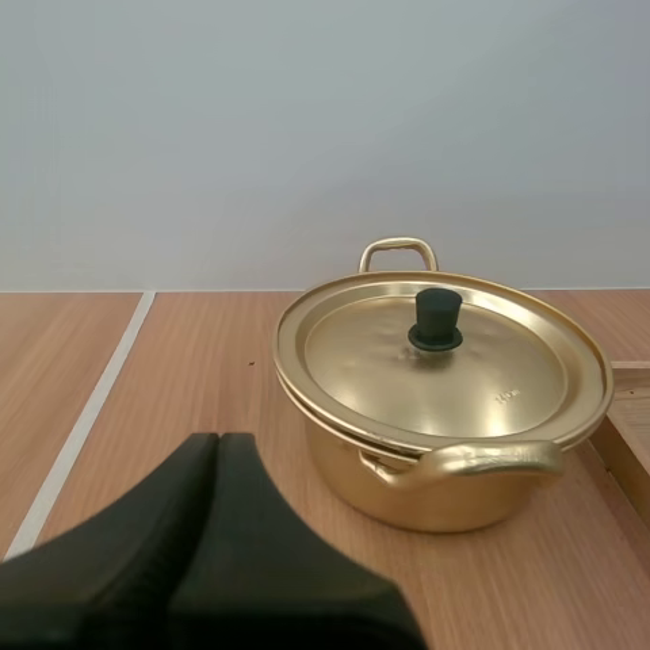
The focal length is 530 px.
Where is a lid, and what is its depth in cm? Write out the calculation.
Location: (417, 362)
Edge pixels: (302, 296), (582, 437)
Size in pixels = sqrt((582 - 302)^2 + (437 - 296)^2) = 313 px
Actual size ≈ 16.9 cm
Distance = focal length * actual size / size in pixels = 530 * 16.9 / 313 = 28.6 cm
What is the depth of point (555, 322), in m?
0.295
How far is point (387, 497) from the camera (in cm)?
24.7
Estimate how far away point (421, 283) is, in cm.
34.1
